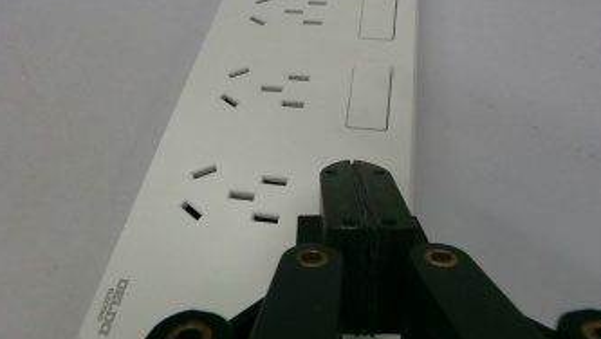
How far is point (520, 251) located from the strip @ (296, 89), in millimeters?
94

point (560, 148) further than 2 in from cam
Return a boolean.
true

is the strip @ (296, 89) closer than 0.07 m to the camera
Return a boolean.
false

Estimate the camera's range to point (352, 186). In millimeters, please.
89

